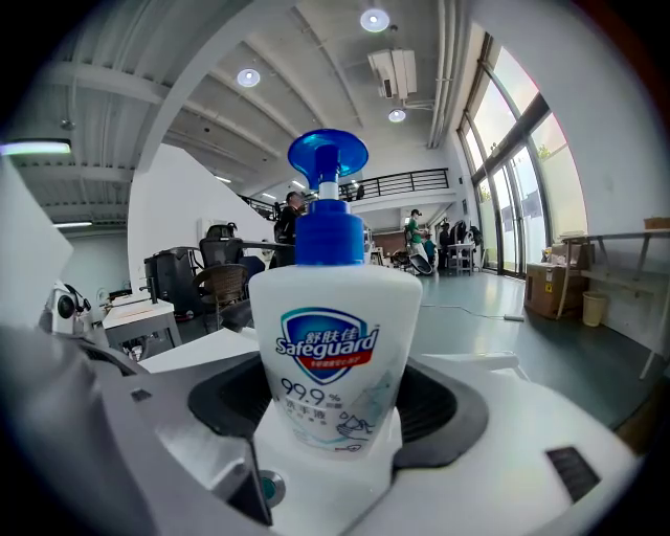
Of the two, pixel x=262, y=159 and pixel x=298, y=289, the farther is pixel x=262, y=159.
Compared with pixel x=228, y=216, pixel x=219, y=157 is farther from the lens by 4 feet.
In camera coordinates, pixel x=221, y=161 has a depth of 16 feet.
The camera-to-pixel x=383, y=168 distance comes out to 17 feet.
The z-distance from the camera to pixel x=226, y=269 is 4 feet.
